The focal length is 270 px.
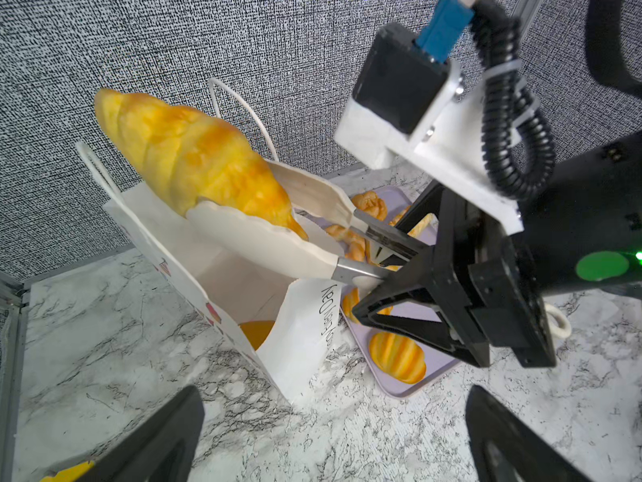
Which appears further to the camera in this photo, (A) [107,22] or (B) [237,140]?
(A) [107,22]

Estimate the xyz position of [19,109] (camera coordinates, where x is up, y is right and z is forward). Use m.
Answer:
(0.167, -0.410, 0.386)

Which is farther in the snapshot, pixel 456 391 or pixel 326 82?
pixel 326 82

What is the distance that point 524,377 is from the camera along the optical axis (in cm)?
42.6

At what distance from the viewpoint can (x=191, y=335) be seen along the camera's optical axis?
1.530 feet

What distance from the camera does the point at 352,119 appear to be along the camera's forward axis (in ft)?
0.396

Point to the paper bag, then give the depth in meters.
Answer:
(296, 346), 0.270 meters

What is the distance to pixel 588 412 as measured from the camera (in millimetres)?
396

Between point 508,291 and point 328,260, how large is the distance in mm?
88

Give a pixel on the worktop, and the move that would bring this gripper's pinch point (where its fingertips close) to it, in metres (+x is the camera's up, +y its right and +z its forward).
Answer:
(121, 354), offset (-0.122, -0.330, 0.356)

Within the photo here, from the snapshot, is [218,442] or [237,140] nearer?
[237,140]

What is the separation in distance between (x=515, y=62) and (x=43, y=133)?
582mm

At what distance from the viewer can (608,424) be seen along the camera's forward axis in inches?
15.22

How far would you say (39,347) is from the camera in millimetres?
457

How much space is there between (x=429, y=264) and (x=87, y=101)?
0.528 m

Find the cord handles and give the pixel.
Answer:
[96, 171]

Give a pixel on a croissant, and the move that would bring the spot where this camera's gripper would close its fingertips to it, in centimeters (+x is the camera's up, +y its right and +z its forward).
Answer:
[191,159], offset (9.4, -7.1, 5.4)

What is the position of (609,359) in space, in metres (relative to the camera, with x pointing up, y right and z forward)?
(-0.191, 0.499, 0.439)

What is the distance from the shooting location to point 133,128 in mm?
145

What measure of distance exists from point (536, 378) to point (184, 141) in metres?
0.574

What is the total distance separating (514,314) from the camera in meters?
0.107
